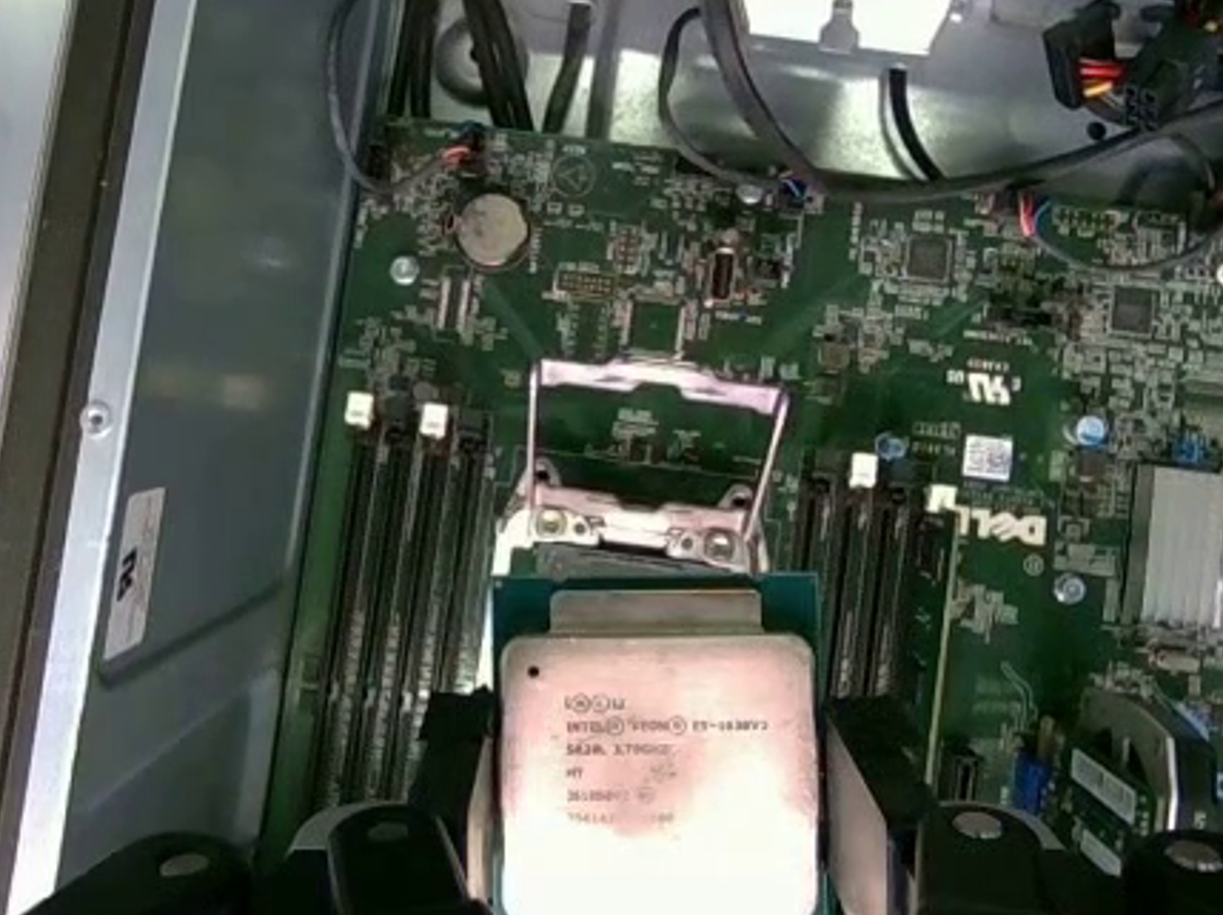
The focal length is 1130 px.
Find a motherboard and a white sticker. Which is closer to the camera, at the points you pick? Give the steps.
Motherboard: at (1093, 503), depth: about 31.0 cm
White sticker: at (138, 560), depth: about 20.9 cm
Compare the depths: 20.9 < 31.0
Closer to the camera: white sticker
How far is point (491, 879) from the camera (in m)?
0.14
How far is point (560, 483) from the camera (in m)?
0.31
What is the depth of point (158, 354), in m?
0.20
